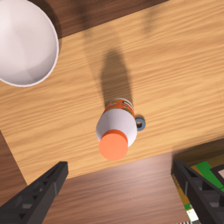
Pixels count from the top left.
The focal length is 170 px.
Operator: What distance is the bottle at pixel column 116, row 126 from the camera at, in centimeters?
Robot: Approximately 19.1 centimeters
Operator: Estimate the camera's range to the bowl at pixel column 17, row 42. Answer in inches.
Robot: Approximately 12.1 inches
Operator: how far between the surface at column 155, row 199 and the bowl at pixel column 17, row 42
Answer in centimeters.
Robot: Approximately 41.4 centimeters
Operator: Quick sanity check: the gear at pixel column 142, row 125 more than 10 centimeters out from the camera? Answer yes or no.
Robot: Yes
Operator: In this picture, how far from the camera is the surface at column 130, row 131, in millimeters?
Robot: Approximately 198 millimeters
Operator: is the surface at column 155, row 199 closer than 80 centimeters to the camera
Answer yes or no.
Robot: Yes
